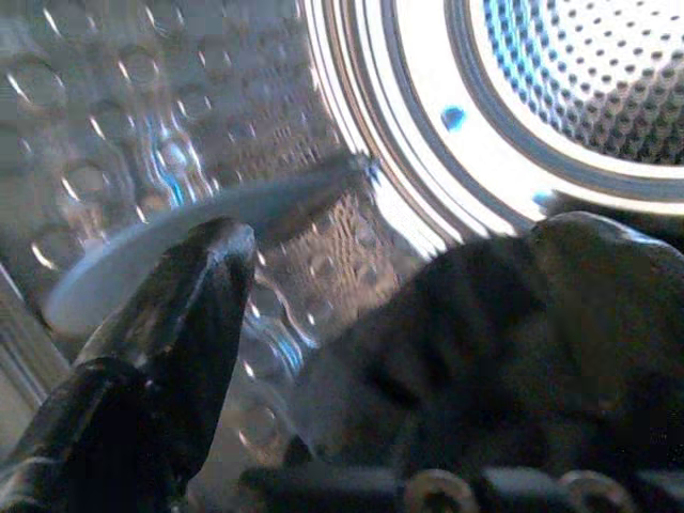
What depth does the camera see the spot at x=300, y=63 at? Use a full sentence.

The estimated depth of the spot at x=300, y=63 from the camera is 39.6 centimeters.

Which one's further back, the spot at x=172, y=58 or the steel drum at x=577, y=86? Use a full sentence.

Comparing the steel drum at x=577, y=86 and the spot at x=172, y=58, the more distant object is the steel drum at x=577, y=86.

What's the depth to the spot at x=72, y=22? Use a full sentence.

The estimated depth of the spot at x=72, y=22 from the camera is 23.4 centimeters.

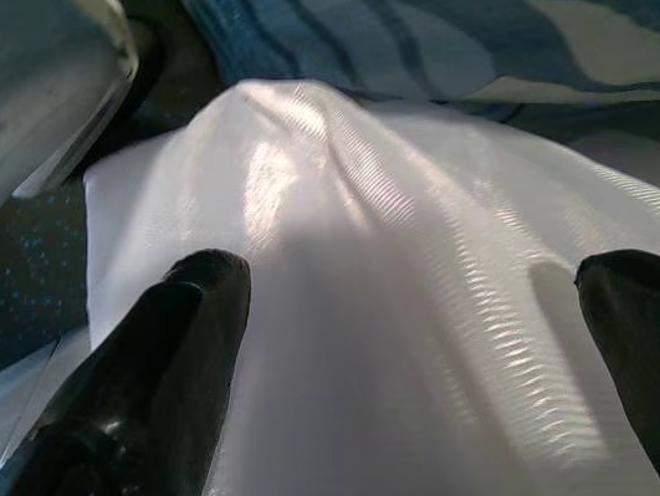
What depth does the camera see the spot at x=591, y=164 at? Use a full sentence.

The estimated depth of the spot at x=591, y=164 from the camera is 16.5 centimeters.

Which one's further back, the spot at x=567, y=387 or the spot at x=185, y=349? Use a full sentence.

Comparing the spot at x=185, y=349 and the spot at x=567, y=387, the more distant object is the spot at x=567, y=387.

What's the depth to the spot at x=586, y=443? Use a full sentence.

The estimated depth of the spot at x=586, y=443 from the camera is 8.7 centimeters.

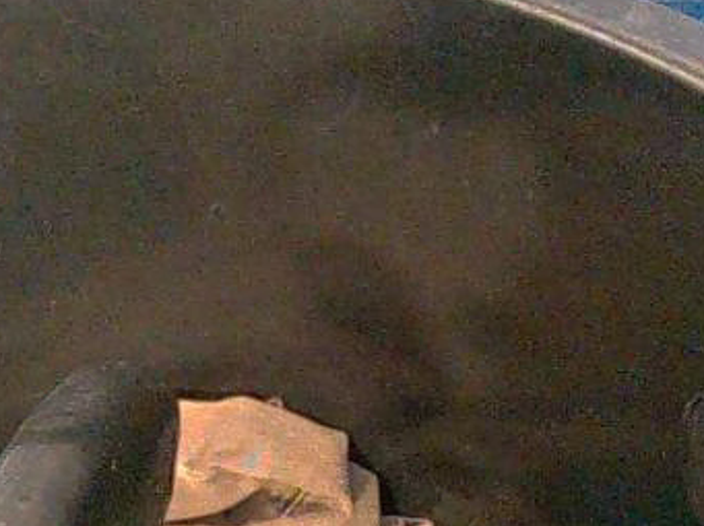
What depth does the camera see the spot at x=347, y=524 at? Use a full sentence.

The estimated depth of the spot at x=347, y=524 from the camera is 22.3 centimeters.

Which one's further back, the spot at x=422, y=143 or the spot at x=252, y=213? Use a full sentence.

Comparing the spot at x=252, y=213 and the spot at x=422, y=143, the more distant object is the spot at x=252, y=213.

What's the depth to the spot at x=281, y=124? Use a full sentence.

The estimated depth of the spot at x=281, y=124 from the camera is 16.6 centimeters.

